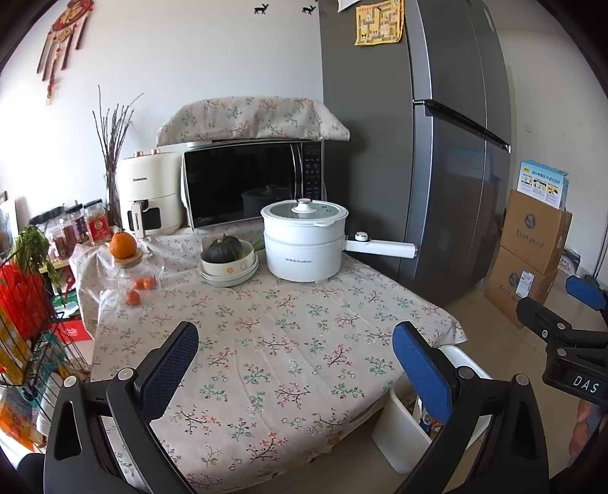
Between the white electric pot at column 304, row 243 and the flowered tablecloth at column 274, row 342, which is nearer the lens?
flowered tablecloth

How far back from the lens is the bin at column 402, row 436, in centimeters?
32.9

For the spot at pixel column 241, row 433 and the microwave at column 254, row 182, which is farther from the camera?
microwave at column 254, row 182

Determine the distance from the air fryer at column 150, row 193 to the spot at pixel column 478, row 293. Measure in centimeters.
161.0

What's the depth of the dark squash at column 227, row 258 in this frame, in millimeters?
608

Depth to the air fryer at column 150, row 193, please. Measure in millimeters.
654

